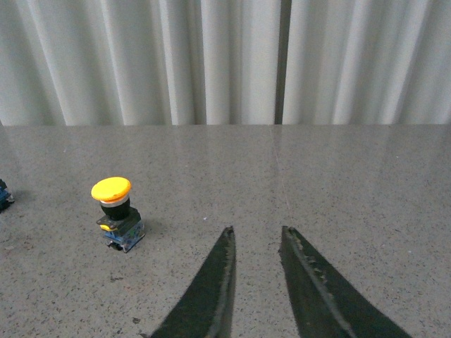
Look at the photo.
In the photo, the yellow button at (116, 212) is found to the left of the gripper.
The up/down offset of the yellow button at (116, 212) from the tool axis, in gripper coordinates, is 0.113 metres down.
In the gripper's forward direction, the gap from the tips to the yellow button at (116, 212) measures 0.156 metres.
